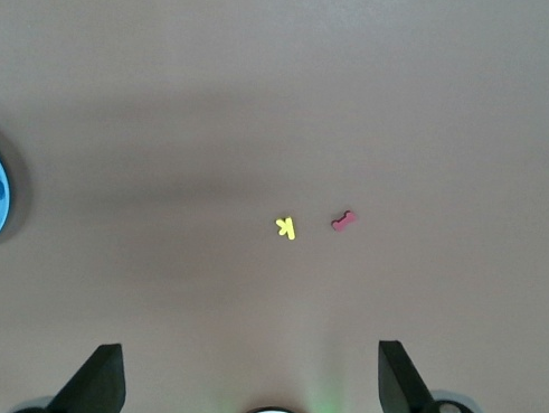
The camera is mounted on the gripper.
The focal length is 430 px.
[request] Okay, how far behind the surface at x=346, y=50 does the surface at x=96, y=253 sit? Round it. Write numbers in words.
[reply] nine centimetres
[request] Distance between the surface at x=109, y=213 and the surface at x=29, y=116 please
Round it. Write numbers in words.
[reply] sixteen centimetres
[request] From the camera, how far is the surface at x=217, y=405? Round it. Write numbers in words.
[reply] seventy-three centimetres
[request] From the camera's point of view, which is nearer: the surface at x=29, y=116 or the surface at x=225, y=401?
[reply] the surface at x=29, y=116
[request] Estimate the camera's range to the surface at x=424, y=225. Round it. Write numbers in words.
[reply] sixty-two centimetres
